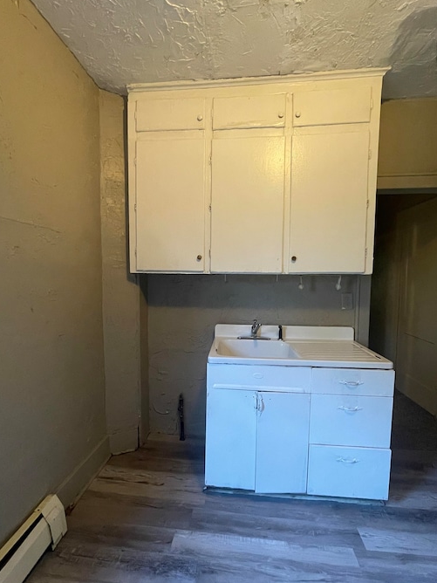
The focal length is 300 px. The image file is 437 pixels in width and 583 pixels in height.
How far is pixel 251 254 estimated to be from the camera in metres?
1.88

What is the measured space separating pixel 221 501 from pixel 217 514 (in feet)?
0.33

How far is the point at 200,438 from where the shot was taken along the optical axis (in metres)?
2.35

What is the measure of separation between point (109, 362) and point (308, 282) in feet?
5.02

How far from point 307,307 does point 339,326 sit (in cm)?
27

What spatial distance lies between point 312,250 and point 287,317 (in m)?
0.62

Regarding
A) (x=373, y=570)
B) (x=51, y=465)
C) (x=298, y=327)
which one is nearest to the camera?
(x=373, y=570)

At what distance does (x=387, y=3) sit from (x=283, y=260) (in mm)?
1219

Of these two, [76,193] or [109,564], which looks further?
[76,193]

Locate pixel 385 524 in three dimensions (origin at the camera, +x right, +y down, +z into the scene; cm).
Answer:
(86, 120, 154)

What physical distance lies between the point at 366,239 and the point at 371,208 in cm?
18

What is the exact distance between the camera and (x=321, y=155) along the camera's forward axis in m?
1.78

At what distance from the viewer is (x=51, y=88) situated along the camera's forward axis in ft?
4.91

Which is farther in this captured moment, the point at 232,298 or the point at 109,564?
the point at 232,298

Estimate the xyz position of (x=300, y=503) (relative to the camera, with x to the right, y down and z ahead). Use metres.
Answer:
(0.47, 1.20, 1.70)

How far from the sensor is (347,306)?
7.27 feet

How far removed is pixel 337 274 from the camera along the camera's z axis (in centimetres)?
205

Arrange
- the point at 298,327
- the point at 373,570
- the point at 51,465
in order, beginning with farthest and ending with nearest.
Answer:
the point at 298,327 → the point at 51,465 → the point at 373,570

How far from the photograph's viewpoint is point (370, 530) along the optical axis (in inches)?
59.3

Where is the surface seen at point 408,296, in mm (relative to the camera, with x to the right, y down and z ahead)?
(2041, 54, 3255)

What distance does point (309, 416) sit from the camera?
166 centimetres

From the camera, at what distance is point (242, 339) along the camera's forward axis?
2.17m

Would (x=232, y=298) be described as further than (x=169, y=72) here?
Yes
